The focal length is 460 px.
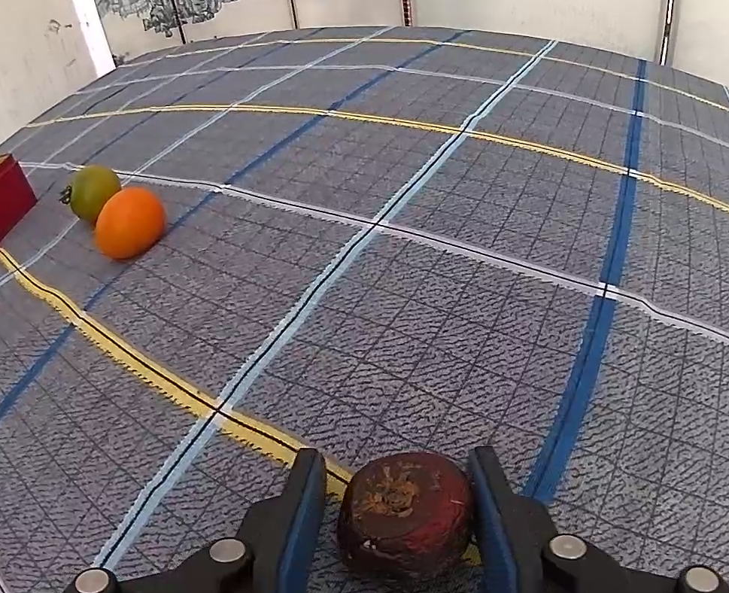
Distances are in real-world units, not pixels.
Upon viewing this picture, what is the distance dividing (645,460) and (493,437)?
0.049m

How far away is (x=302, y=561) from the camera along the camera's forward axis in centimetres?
7.8

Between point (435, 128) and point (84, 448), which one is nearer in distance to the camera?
point (84, 448)

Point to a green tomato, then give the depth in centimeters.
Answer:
(94,191), 24.8 centimeters

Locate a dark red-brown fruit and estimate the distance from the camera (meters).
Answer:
[406, 515], 0.090 meters

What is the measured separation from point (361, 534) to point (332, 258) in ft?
0.423

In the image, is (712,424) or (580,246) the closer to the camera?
(712,424)

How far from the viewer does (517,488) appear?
117 mm

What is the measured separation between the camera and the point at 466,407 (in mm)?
139

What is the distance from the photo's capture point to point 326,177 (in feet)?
0.829

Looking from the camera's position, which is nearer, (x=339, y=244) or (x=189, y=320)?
(x=189, y=320)

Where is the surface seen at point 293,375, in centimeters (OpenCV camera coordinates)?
(-2.4, 2.7, 15.6)

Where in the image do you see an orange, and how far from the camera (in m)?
(130, 223), 0.213 m

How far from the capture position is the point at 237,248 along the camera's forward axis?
0.216m

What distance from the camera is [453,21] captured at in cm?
78.0

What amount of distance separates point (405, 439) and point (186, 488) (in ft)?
0.234

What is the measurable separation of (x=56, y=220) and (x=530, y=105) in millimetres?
351

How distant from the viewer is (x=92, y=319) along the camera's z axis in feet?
0.637

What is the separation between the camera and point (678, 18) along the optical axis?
539 mm

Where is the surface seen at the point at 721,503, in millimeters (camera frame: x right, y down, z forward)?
(108, 59, 99)
